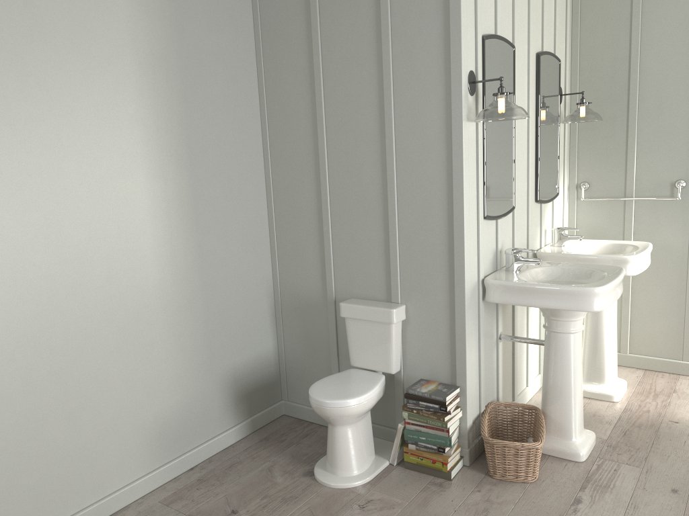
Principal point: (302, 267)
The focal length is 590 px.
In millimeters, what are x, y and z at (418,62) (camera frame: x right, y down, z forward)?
(521, -927, 2682)

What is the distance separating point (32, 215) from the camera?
2319 mm

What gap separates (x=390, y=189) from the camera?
288 centimetres

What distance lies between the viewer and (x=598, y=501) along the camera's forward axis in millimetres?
2547

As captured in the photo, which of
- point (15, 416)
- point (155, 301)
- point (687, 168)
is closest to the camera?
point (15, 416)

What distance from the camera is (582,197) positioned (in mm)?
3958

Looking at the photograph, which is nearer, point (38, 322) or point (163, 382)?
point (38, 322)

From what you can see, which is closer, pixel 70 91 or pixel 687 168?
pixel 70 91

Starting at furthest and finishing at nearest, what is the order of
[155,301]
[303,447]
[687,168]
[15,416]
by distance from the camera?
[687,168] → [303,447] → [155,301] → [15,416]

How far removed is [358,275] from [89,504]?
1657 millimetres

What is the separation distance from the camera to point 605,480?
8.85 ft

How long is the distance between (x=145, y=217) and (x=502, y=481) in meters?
2.05

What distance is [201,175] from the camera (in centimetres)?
299

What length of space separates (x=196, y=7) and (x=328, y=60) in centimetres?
69

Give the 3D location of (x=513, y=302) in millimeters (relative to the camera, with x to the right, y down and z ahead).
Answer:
(981, 165, 2776)

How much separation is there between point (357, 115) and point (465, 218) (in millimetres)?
745

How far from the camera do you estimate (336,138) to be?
3.03 m

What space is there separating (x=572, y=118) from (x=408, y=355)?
73.1 inches

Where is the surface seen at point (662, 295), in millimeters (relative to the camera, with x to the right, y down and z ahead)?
(2306, 184, 3814)

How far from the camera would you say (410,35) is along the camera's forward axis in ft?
8.81

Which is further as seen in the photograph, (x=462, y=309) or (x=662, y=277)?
(x=662, y=277)

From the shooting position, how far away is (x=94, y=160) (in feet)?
8.25

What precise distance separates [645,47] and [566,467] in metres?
2.57
